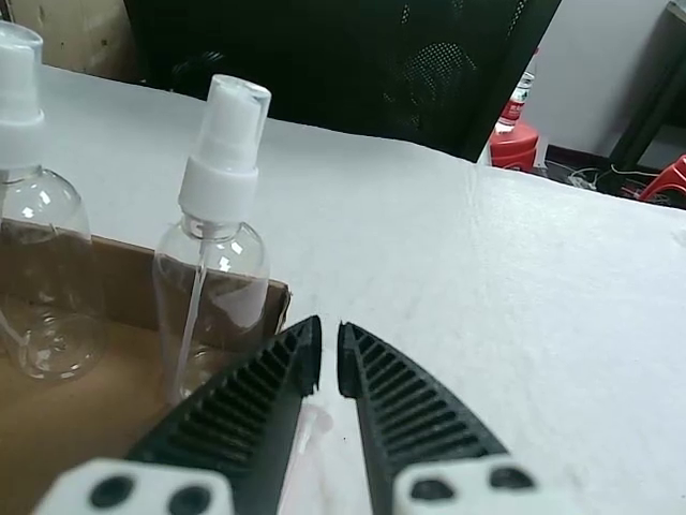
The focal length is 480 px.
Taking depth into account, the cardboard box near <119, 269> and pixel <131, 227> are 9.2cm apart.
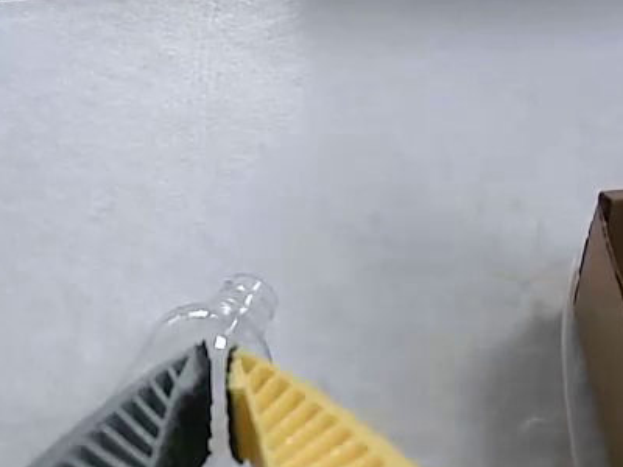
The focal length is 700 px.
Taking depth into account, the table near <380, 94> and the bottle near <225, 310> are 14.3cm apart.
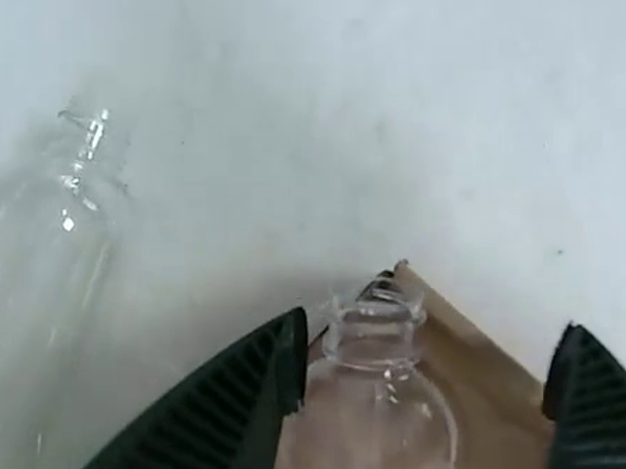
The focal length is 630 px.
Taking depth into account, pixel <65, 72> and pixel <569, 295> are 16.4cm apart.
